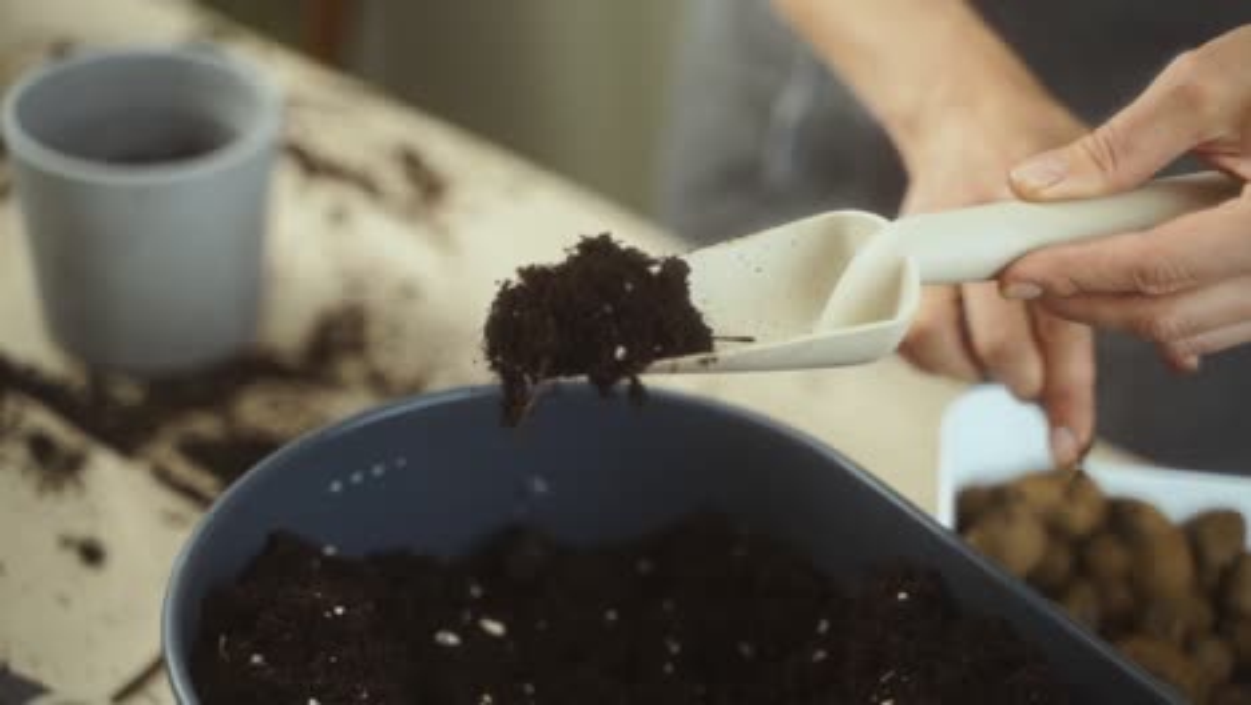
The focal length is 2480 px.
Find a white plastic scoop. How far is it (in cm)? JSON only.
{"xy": [888, 271], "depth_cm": 77.9}
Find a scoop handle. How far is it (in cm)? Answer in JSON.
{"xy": [1043, 225], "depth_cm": 79.7}
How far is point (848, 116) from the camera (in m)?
1.148
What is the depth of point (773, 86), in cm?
117.3
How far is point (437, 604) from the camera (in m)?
0.873
